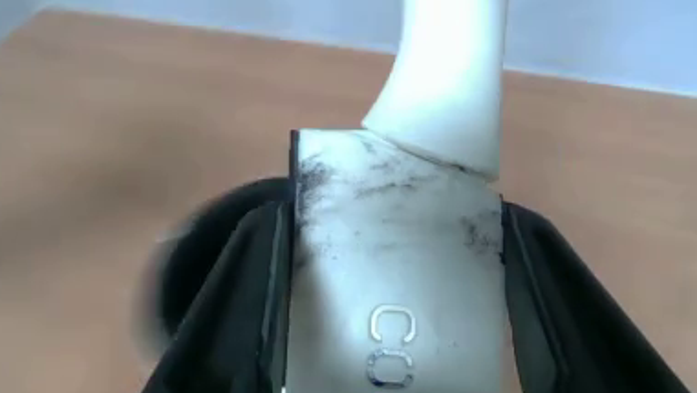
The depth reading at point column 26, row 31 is 109.0 cm.
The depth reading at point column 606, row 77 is 67.5 cm.
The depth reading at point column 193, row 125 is 80.1 cm.
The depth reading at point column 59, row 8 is 113.7 cm.
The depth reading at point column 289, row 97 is 79.8 cm.
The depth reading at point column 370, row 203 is 14.0 cm.
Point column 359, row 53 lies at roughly 84.3 cm from the camera.
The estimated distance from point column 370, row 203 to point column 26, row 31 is 115.4 cm.
